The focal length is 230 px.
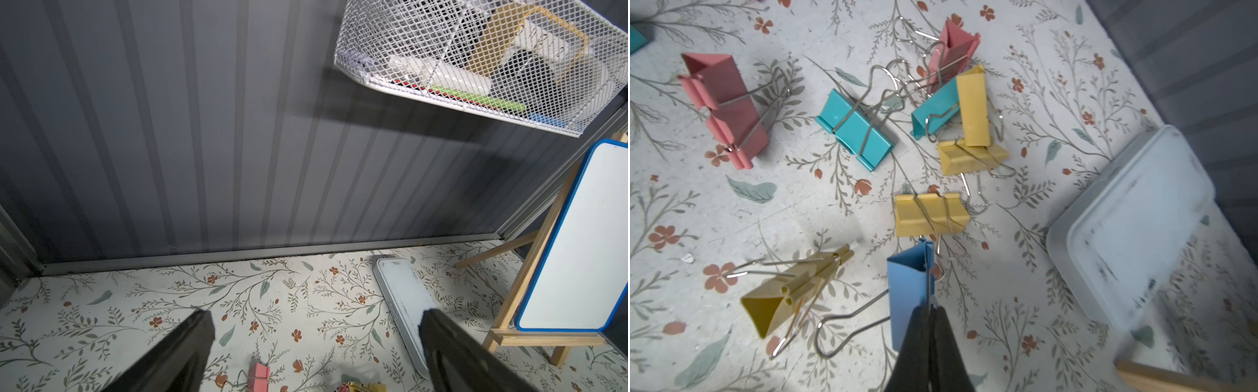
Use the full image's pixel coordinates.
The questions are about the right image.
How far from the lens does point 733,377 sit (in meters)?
0.121

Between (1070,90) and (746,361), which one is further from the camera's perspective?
(1070,90)

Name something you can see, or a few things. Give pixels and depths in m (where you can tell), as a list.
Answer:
- blue clip [908,289]
- yellow clip [931,214]: 0.158 m
- mat [758,219]: 0.135 m

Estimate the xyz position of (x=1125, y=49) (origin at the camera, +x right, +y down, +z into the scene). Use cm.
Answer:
(23.5, -17.9, 30.4)

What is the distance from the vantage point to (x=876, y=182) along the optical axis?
0.163m

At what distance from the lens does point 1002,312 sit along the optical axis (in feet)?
0.601

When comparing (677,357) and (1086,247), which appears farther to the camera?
(1086,247)

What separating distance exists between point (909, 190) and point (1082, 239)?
5.47 inches

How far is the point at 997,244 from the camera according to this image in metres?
0.190

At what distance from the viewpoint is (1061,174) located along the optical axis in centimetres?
22.6

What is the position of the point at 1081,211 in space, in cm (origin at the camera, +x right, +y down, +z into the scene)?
(11.5, 1.2, 19.7)

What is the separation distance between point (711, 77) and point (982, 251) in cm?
19.0

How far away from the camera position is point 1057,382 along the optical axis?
0.191 metres

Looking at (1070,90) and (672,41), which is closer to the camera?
(672,41)

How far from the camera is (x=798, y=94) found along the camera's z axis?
0.153m

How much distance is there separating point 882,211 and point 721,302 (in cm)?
10.2

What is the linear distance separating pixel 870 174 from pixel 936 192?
0.051 metres

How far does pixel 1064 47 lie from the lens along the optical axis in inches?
10.00
